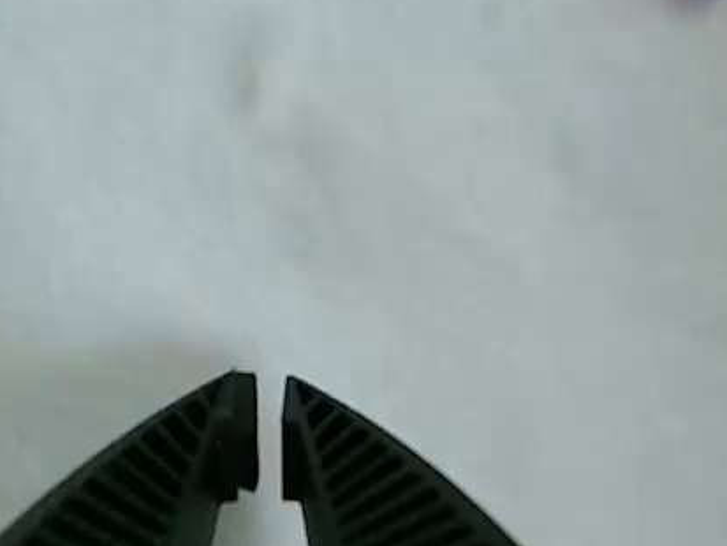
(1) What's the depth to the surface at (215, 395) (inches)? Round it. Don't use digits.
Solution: five inches
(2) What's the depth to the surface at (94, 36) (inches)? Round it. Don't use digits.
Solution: six inches
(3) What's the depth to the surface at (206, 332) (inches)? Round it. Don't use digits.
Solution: six inches
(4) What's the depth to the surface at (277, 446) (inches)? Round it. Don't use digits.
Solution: six inches
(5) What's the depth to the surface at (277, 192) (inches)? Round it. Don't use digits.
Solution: six inches
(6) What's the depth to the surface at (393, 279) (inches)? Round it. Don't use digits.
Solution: six inches
